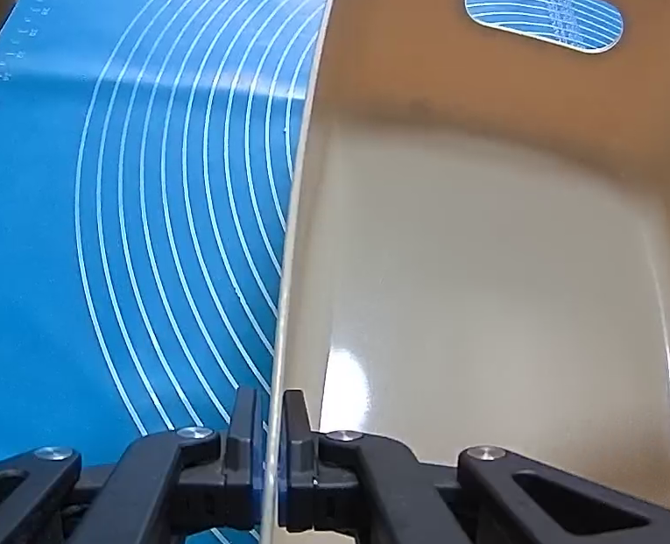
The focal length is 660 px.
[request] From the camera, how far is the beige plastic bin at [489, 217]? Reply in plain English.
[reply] Around 298 mm.
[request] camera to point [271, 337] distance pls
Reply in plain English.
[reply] Somewhere near 254 mm.
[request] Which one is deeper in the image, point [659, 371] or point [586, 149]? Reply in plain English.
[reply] Point [586, 149] is further.
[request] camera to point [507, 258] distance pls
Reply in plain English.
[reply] Roughly 288 mm from the viewpoint.
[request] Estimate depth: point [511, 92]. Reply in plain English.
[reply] Maybe 305 mm.
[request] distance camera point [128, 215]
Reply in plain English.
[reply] It's 271 mm away.
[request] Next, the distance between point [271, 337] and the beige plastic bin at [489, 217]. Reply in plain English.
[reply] I'd say 117 mm.
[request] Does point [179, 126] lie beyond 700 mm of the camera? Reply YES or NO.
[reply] NO
